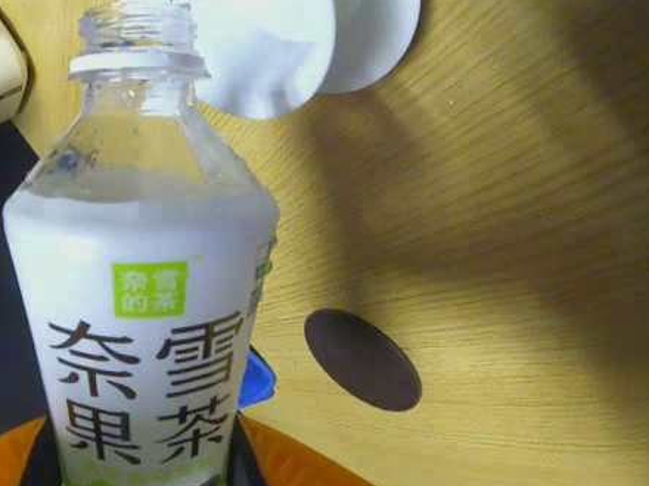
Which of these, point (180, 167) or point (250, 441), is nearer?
point (180, 167)

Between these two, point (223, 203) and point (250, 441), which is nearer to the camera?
point (223, 203)

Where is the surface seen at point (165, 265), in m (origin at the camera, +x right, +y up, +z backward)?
(-0.025, -0.004, -0.070)

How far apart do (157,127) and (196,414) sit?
0.066m

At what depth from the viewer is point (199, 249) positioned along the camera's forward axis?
7.2 centimetres

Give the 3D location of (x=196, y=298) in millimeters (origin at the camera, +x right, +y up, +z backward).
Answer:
(-21, -11, -75)

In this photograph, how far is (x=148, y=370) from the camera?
0.077 m

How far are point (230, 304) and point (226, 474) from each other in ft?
0.224

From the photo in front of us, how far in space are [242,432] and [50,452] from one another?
55mm

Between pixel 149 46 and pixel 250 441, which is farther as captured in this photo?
pixel 250 441

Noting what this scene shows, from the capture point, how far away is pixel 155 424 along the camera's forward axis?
0.271 ft

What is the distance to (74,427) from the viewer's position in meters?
0.083

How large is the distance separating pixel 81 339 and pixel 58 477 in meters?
0.064

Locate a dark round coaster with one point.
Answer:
[362,360]

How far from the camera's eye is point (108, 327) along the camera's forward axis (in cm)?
7.1

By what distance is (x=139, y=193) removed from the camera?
0.233ft

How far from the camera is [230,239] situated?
0.250 ft

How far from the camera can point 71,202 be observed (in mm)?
67

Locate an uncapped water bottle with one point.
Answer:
(139,277)
